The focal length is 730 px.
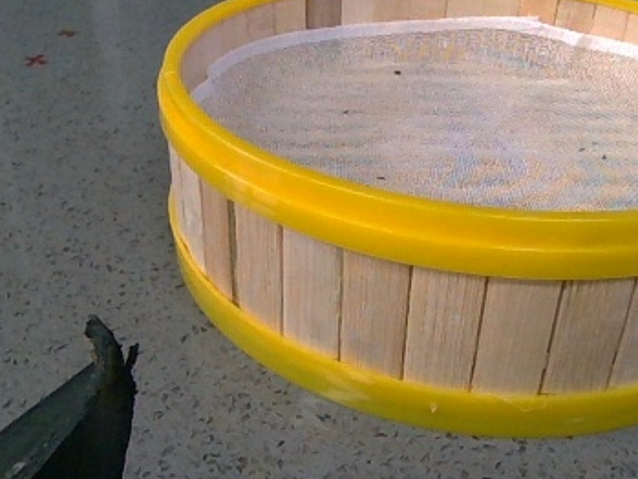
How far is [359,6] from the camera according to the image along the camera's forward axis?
335 millimetres

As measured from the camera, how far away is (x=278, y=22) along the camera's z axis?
12.39 inches

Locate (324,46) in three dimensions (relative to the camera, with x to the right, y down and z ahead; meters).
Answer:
(0.003, -0.087, 0.329)

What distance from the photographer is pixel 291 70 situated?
0.314 m

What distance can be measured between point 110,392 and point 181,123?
122mm

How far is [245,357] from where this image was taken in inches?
8.51

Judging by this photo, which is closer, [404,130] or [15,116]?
[404,130]

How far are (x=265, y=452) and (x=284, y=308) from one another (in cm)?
3.7

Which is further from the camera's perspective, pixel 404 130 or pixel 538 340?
pixel 404 130

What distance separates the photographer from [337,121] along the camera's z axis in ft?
0.941

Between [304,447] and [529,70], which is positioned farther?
[529,70]

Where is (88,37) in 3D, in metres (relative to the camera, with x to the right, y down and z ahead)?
(-0.139, -0.122, 0.447)

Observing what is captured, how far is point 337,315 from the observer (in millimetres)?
184

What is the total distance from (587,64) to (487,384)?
0.201 meters

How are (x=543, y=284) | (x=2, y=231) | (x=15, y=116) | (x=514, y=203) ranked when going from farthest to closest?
(x=15, y=116)
(x=2, y=231)
(x=514, y=203)
(x=543, y=284)

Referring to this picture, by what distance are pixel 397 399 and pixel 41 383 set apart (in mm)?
99

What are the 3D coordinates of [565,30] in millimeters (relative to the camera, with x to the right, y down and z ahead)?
(115, -97, 330)

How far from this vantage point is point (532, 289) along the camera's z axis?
16.4 cm

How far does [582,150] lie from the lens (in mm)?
271

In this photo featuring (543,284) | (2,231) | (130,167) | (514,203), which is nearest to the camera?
(543,284)

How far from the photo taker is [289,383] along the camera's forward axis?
8.19 inches

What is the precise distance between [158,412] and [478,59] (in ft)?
0.738

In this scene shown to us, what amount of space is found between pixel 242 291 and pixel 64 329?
6.0 centimetres
